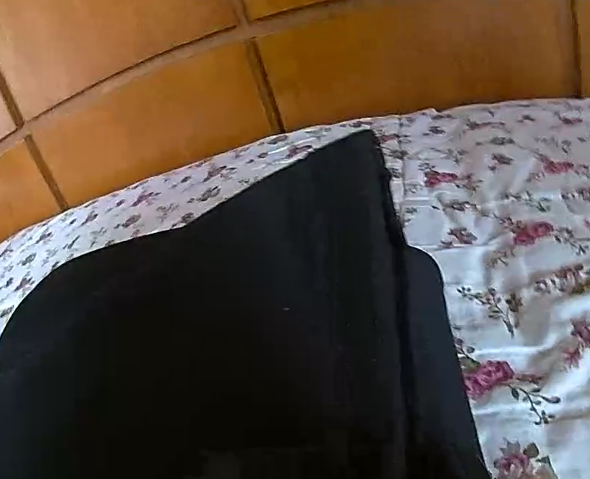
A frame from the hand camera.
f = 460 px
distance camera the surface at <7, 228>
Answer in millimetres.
716

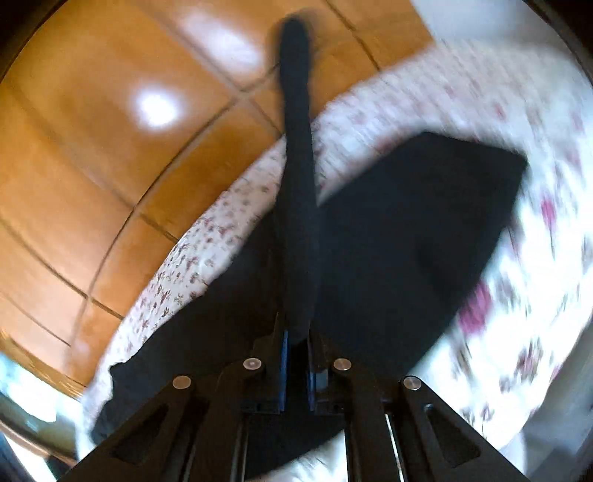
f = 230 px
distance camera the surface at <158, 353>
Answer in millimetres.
178

